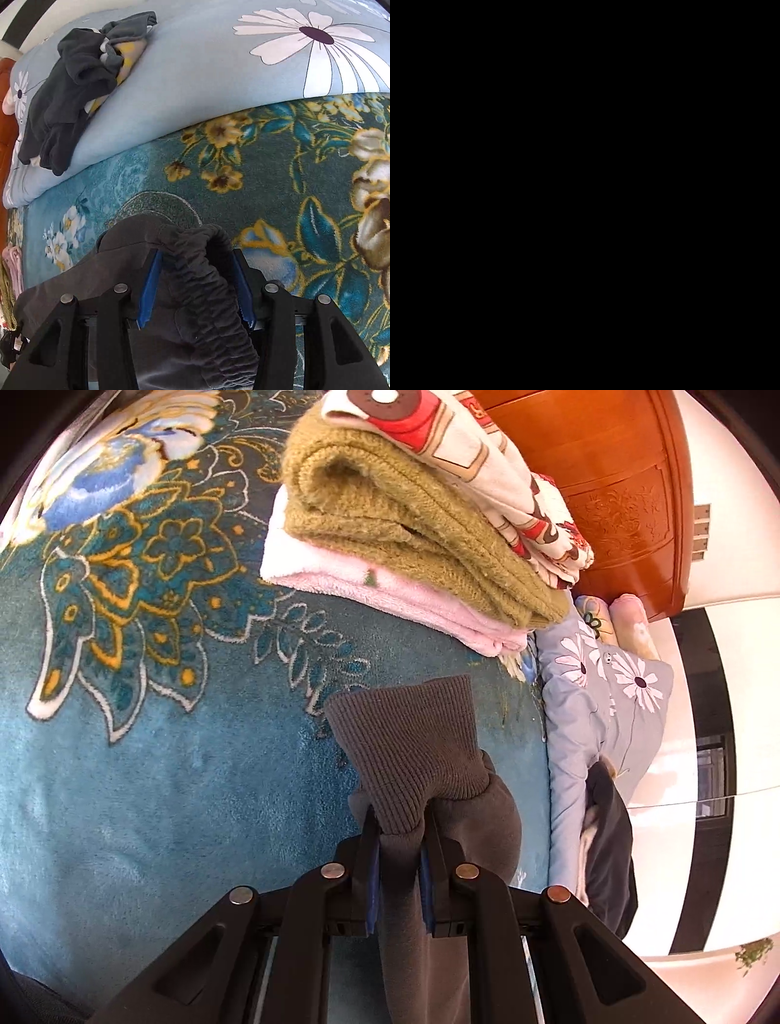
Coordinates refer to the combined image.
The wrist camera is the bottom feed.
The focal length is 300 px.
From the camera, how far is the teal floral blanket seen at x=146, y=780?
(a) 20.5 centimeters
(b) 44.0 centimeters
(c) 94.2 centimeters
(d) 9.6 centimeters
(d)

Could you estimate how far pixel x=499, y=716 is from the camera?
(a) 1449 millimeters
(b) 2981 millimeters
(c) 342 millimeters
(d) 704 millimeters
(c)

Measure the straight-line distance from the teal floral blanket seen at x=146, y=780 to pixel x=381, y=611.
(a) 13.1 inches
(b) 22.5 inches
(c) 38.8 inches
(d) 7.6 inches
(d)

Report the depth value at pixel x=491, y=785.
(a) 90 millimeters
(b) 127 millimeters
(b)

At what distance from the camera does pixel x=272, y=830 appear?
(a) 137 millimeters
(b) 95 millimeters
(a)

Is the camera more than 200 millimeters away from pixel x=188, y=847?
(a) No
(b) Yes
(a)

